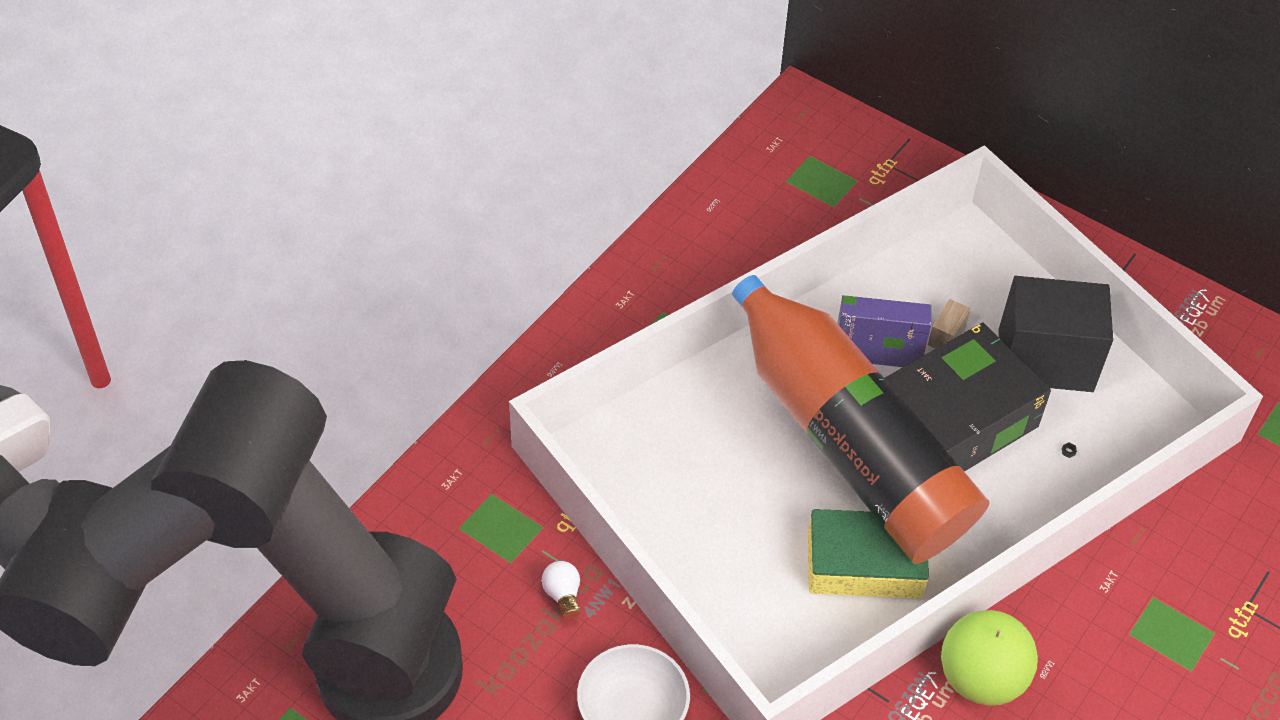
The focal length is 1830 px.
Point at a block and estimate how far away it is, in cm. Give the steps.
Pixel: (949, 323)
Edge pixels: (935, 348), (962, 305)
Apparent size = sqrt((962 - 935)^2 + (348 - 305)^2) = 51 px
Physical size: about 5.2 cm
Depth = focal length * physical size / apparent size = 1830 * 5.2 / 51 = 186.6 cm
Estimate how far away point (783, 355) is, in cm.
168.3
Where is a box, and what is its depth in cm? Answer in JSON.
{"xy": [886, 328], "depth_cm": 180.5}
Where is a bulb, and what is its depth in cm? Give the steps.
Pixel: (563, 587)
Edge pixels: (560, 561), (561, 610)
Apparent size = sqrt((561 - 560)^2 + (610 - 561)^2) = 49 px
Physical size: about 4.4 cm
Depth = focal length * physical size / apparent size = 1830 * 4.4 / 49 = 164.3 cm
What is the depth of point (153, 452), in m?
2.513
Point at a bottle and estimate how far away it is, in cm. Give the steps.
Pixel: (860, 423)
Edge pixels: (738, 283), (957, 539)
Apparent size = sqrt((957 - 738)^2 + (539 - 283)^2) = 337 px
Physical size: about 31.8 cm
Depth = focal length * physical size / apparent size = 1830 * 31.8 / 337 = 172.7 cm
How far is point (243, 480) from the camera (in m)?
1.344
